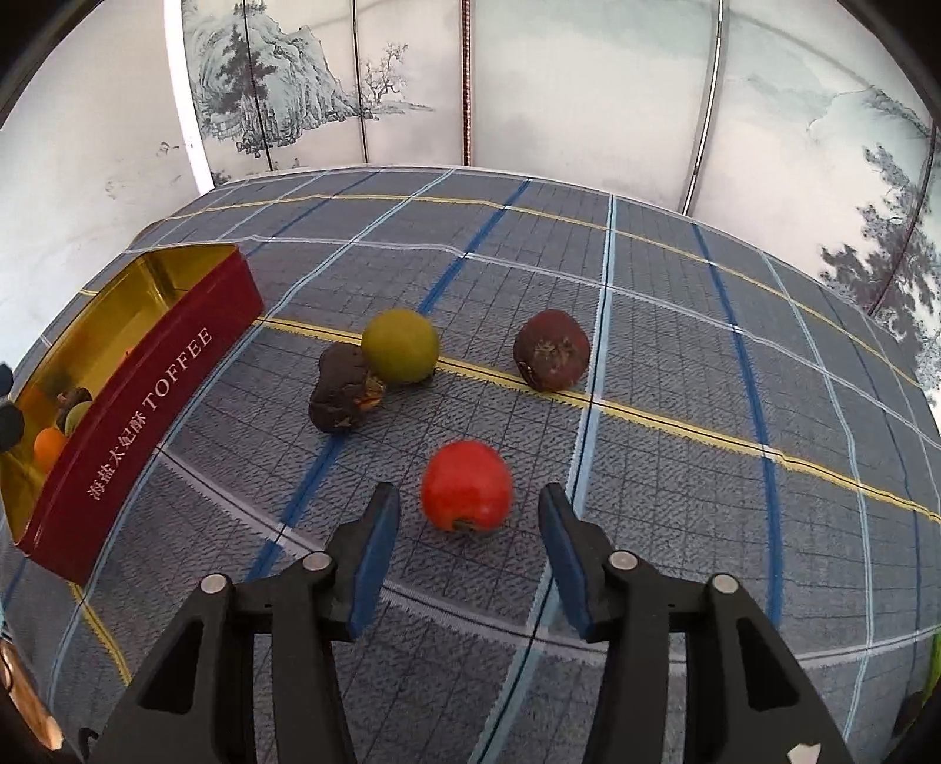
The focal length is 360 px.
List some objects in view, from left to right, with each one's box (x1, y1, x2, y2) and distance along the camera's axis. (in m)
1. dark brown lumpy object: [308, 343, 385, 434], 0.131 m
2. green round fruit: [362, 309, 439, 384], 0.151 m
3. red tomato: [421, 440, 513, 531], 0.111 m
4. dark brown lumpy object: [513, 309, 590, 392], 0.156 m

